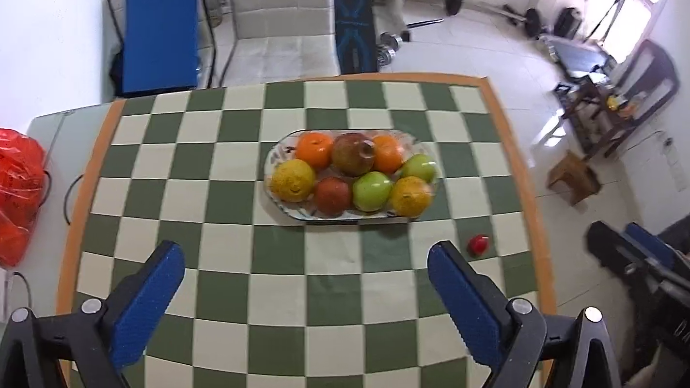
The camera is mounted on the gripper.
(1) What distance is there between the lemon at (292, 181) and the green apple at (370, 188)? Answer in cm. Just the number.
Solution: 10.8
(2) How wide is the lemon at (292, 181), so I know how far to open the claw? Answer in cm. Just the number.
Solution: 5.9
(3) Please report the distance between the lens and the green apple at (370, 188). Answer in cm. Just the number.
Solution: 40.4
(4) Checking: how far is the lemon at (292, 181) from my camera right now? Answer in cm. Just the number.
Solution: 40.4
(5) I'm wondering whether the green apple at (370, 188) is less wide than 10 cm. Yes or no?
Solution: Yes.
